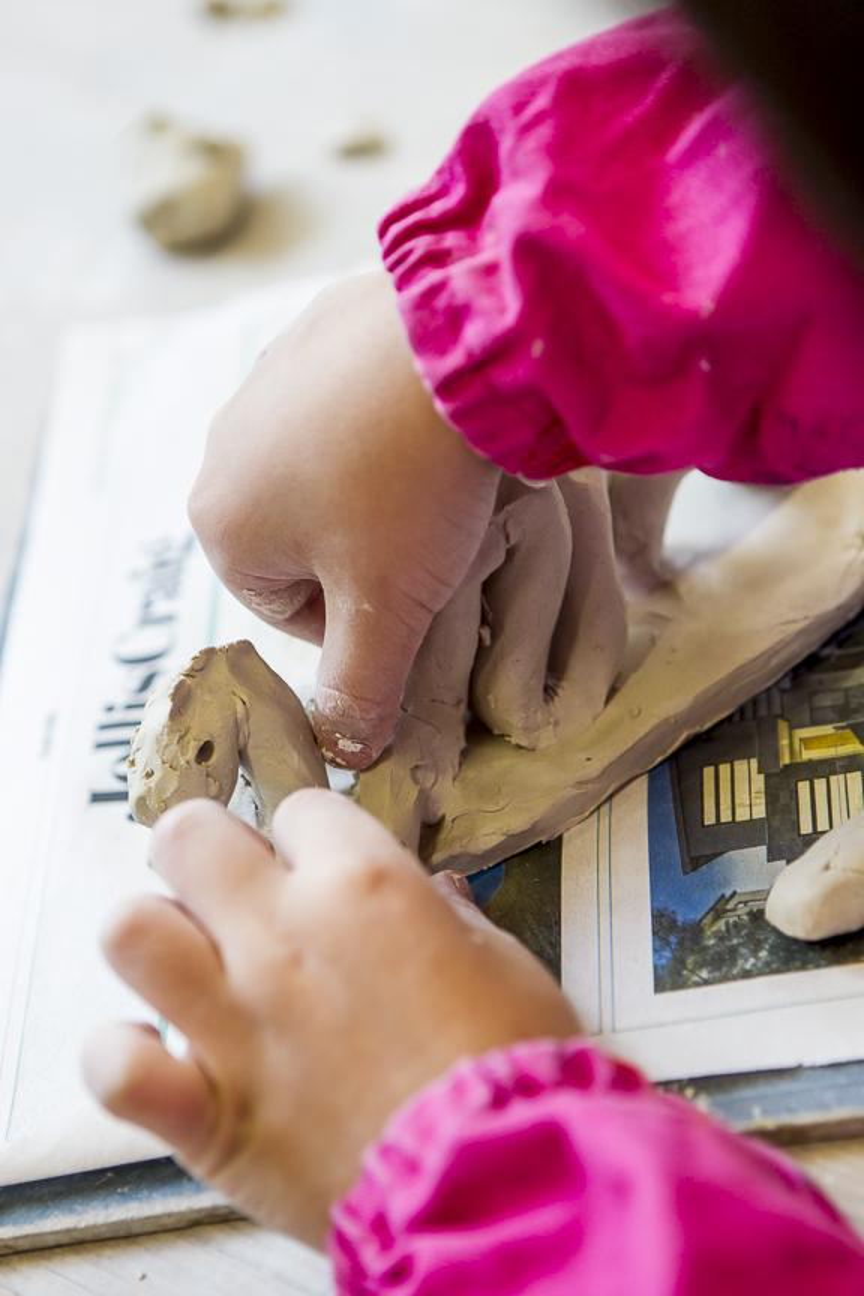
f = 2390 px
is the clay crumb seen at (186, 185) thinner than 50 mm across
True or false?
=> True
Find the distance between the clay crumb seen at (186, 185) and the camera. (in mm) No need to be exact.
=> 456 mm
